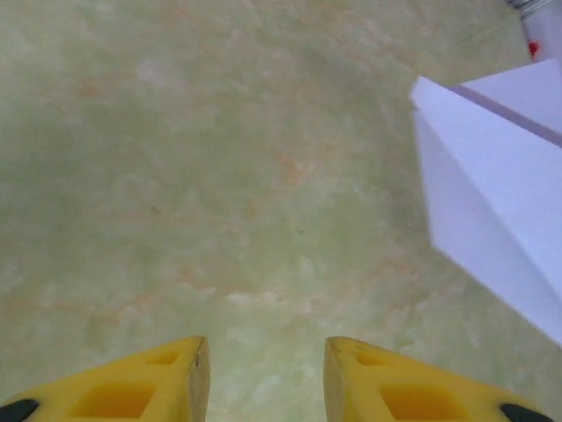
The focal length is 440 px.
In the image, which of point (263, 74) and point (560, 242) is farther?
point (263, 74)

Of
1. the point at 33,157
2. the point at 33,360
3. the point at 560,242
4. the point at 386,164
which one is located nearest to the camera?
the point at 33,360

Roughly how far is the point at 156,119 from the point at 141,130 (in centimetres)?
1.3

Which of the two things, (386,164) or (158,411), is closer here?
(158,411)

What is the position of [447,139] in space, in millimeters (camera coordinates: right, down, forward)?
(98, -42, 260)

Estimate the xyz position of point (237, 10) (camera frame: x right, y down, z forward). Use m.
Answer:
(-0.033, -0.154, 0.328)

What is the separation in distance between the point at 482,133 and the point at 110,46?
224 mm

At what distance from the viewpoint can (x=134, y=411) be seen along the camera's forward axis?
7.3cm

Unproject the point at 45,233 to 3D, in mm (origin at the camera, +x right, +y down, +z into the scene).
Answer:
(-116, 11, 209)

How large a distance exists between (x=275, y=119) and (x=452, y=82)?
0.289 metres

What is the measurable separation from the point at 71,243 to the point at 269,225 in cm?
12.6

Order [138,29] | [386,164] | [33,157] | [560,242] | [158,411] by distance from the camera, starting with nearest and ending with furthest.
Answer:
1. [158,411]
2. [33,157]
3. [560,242]
4. [138,29]
5. [386,164]

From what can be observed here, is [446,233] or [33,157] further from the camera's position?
[446,233]

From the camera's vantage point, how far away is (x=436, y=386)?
0.236 ft

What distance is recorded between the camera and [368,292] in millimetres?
336

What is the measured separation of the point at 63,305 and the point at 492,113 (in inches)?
9.78

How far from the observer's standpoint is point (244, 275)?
27.3 cm

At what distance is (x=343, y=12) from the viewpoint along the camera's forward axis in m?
0.413

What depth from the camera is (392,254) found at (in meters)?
0.364

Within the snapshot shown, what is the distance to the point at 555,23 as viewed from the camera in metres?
0.720

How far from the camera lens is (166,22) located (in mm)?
285

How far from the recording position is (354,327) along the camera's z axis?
0.317 metres

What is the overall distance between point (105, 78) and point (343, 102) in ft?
0.667
